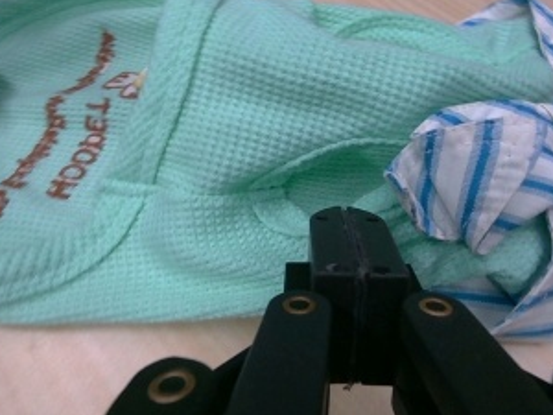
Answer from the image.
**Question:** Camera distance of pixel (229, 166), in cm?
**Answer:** Approximately 12.3 cm.

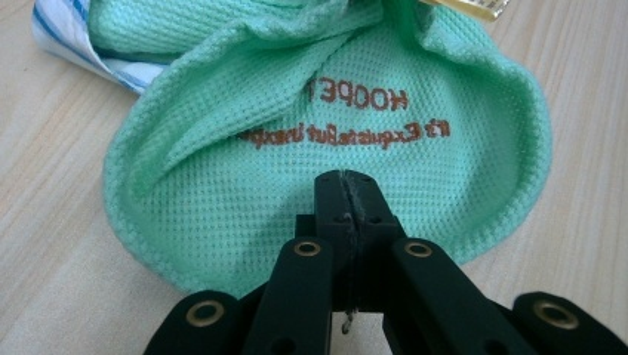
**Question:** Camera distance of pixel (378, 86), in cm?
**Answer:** Approximately 11.0 cm.

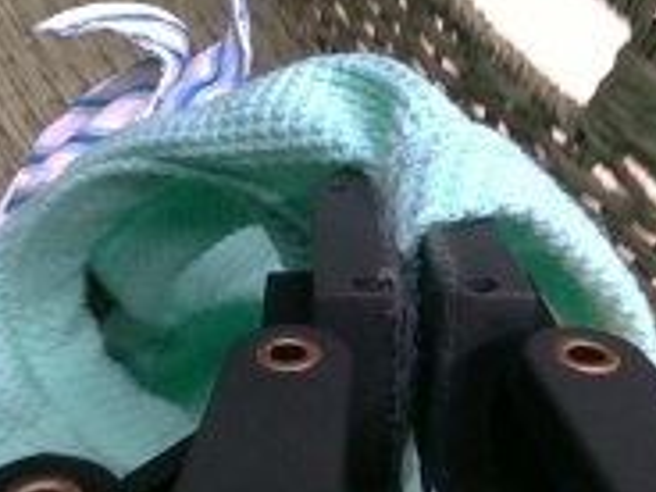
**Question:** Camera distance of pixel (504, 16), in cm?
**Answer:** Approximately 28.2 cm.

